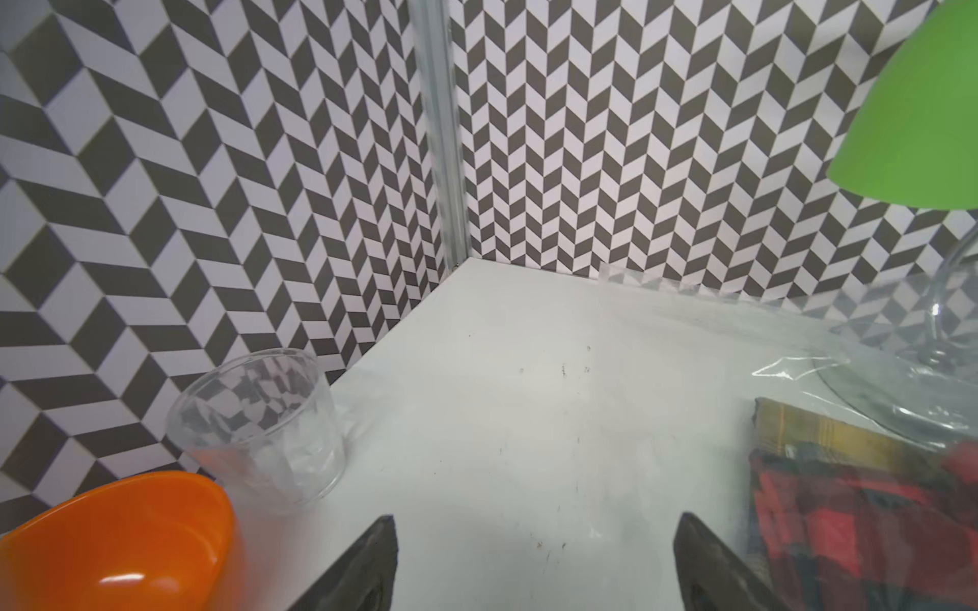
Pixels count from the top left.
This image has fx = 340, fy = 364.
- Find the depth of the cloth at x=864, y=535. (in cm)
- 20.7 cm
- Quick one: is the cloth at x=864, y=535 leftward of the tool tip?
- No
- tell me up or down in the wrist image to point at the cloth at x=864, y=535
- Down
